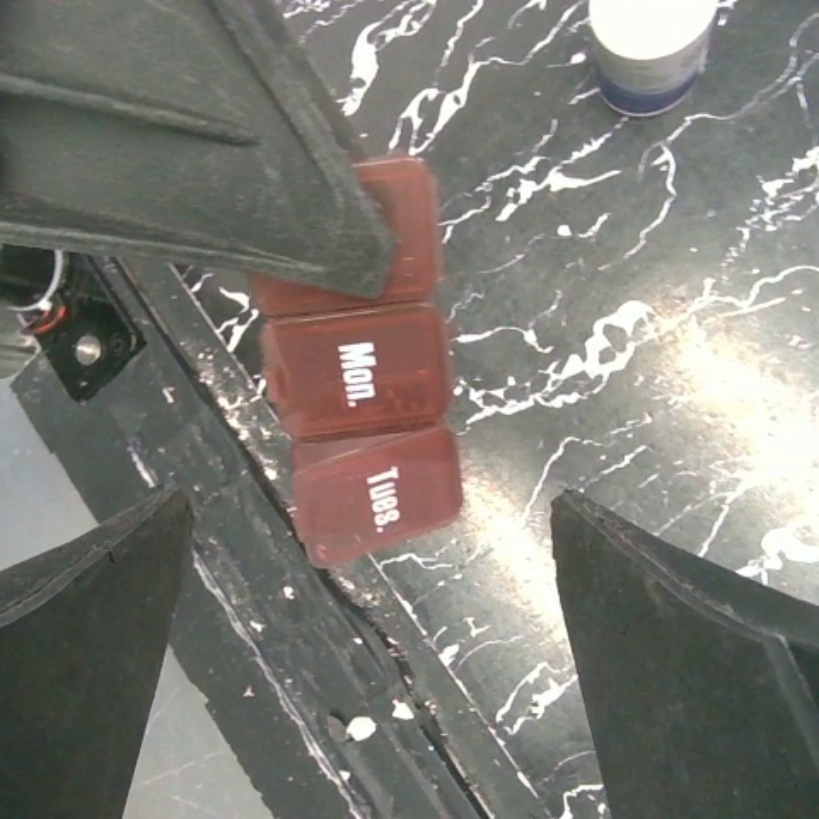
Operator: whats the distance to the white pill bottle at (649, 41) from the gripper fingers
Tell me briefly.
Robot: Measured from the fingertips, the white pill bottle at (649, 41) is 0.246 m away.
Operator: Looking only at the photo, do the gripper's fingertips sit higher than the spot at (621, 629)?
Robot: Yes.
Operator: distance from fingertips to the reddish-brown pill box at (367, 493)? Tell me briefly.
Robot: The reddish-brown pill box at (367, 493) lies roughly 0.007 m from the fingertips.
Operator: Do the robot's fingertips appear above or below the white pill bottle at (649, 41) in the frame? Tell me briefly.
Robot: In the frame, the robot's fingertips are below the white pill bottle at (649, 41).
